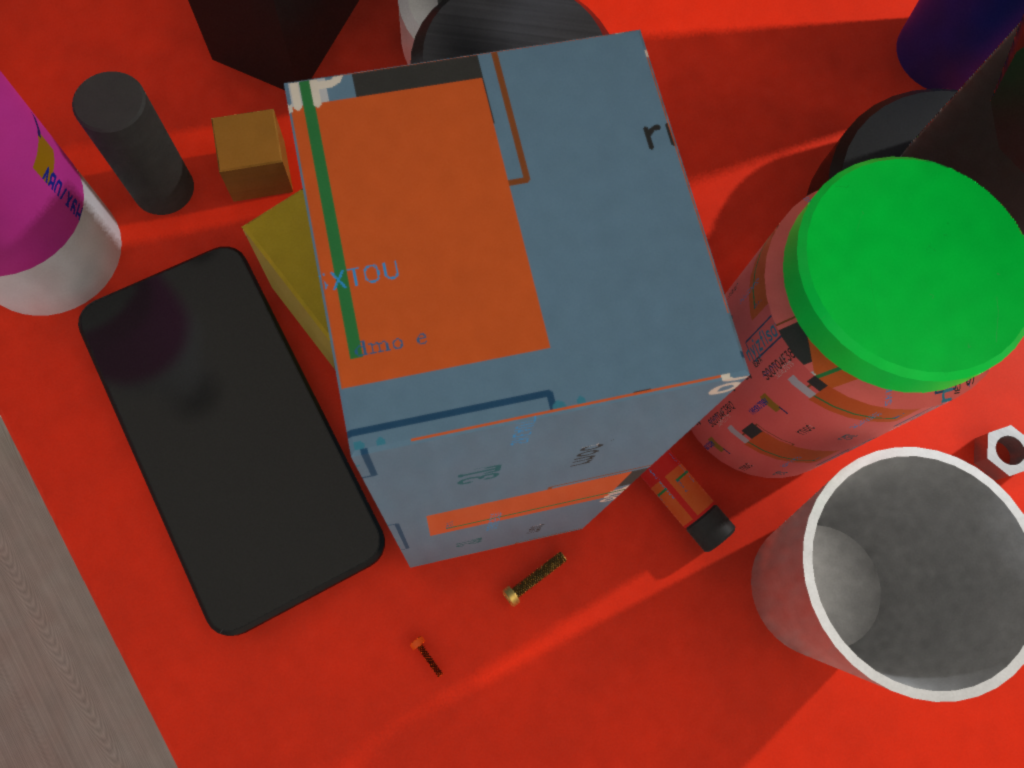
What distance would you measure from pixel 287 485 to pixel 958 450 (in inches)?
11.06

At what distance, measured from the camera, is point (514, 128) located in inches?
6.39

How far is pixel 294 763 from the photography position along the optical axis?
319mm

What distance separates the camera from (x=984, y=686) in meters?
0.261

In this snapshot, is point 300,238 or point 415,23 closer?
point 300,238

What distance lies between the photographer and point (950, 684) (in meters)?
0.267

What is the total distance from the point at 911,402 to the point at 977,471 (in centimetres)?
5.0

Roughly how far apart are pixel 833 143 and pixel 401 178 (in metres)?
0.317

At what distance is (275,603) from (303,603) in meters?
0.012

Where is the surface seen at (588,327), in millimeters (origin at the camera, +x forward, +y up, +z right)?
(152, 10, 13)

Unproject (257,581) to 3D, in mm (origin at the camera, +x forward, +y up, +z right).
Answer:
(329, -75, -96)

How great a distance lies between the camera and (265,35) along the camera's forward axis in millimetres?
364

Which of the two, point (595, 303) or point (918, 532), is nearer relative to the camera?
point (595, 303)

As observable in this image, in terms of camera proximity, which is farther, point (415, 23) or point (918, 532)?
point (415, 23)

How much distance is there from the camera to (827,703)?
0.337 metres

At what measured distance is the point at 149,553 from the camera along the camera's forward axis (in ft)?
1.106

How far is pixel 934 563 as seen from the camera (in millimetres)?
317
